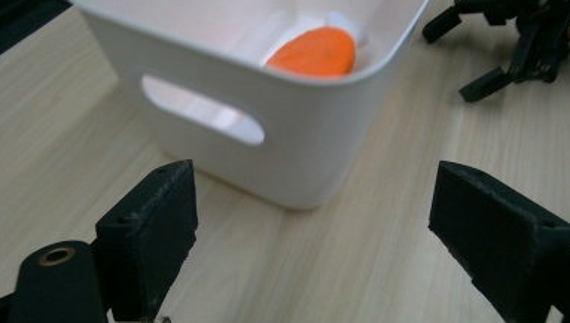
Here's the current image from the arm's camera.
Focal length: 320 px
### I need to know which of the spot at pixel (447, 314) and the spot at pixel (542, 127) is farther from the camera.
the spot at pixel (542, 127)

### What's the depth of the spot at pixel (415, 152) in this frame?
11.6 inches

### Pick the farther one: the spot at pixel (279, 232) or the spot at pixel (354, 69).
the spot at pixel (354, 69)

